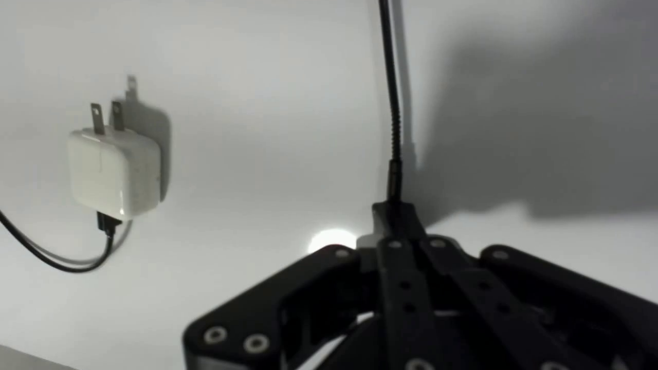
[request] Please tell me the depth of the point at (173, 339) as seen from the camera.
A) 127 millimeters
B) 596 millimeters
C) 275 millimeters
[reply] C
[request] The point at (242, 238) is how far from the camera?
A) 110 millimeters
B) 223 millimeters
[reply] B
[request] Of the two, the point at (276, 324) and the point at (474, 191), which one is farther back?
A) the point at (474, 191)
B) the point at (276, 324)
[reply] A
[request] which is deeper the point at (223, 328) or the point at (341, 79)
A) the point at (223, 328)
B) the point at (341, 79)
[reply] B
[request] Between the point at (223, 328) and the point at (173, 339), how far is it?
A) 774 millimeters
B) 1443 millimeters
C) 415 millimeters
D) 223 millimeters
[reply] D
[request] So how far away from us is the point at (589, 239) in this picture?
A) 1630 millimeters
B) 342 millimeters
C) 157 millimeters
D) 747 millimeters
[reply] C
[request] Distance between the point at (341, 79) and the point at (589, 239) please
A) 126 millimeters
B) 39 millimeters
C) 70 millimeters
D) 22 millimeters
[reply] A
